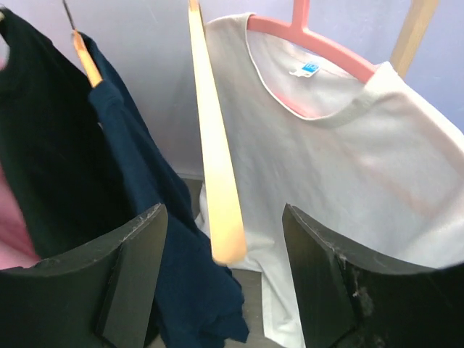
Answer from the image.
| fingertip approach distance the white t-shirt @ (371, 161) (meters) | 0.109 |
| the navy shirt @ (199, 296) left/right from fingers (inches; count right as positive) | -1.3 |
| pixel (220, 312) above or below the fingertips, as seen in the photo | below |
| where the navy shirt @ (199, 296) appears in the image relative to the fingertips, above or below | below |
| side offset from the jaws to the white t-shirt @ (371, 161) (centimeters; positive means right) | 14.3 |
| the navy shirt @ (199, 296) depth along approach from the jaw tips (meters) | 0.030 |
